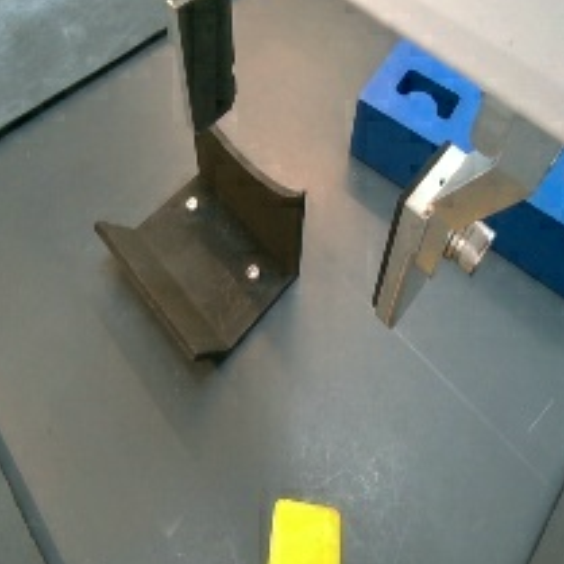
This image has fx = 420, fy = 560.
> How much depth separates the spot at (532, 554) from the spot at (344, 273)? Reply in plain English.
By about 8.5 cm.
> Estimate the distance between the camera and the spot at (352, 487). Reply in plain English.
Looks like 27.7 cm.
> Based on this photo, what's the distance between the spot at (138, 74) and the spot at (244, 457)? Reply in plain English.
Looks like 33.3 cm.
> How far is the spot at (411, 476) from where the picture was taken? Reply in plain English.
28.0 cm.
